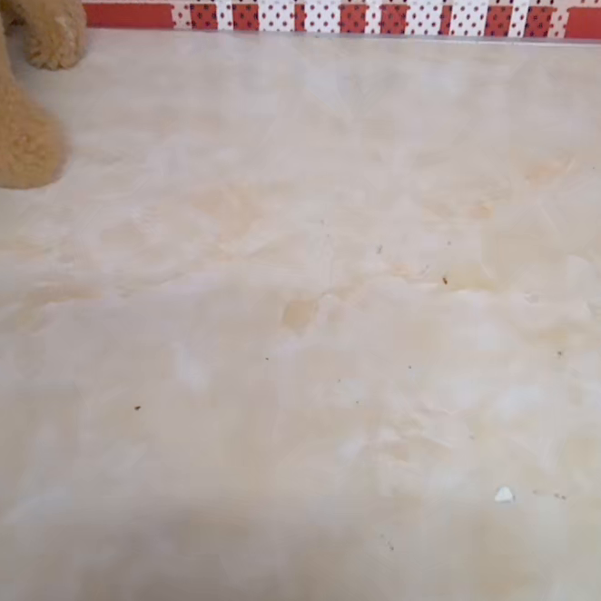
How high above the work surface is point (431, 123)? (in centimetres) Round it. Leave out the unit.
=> 0
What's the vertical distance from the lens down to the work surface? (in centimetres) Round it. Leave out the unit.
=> 20
